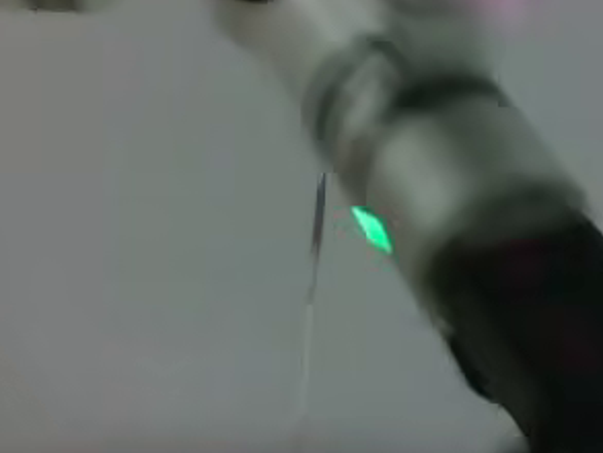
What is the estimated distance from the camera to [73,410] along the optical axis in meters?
0.83

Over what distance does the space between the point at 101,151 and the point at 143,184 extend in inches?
1.29

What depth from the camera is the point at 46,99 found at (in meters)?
0.80

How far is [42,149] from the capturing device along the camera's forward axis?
803 mm

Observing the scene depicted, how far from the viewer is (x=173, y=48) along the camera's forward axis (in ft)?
2.62

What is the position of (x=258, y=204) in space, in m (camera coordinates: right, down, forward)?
(-0.028, -0.014, 0.820)

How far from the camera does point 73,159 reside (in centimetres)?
80.6

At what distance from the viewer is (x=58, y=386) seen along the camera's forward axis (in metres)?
0.83

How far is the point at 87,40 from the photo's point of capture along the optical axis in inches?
31.17

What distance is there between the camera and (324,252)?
0.83 metres

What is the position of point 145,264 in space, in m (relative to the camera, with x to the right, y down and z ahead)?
(-0.102, 0.025, 0.822)

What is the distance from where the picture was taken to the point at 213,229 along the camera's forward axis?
82.2 centimetres

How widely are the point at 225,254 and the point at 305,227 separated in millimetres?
56

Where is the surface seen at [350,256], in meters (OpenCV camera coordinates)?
(0.033, 0.020, 0.832)

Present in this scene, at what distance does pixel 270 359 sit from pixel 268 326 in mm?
23
